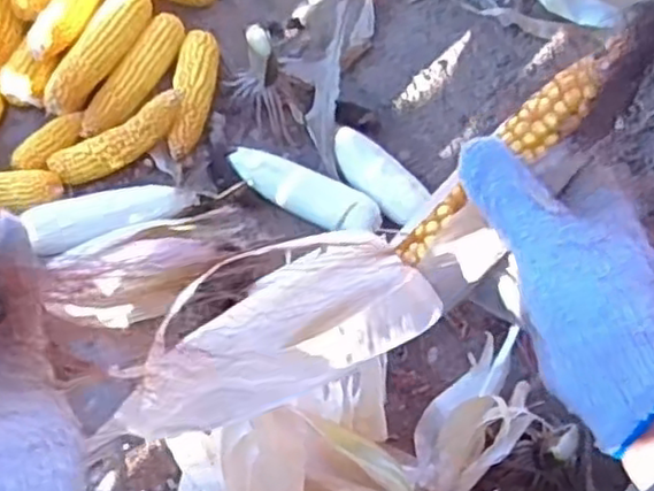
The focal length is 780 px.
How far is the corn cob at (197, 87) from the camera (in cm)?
98.8
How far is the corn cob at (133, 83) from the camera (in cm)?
99.0
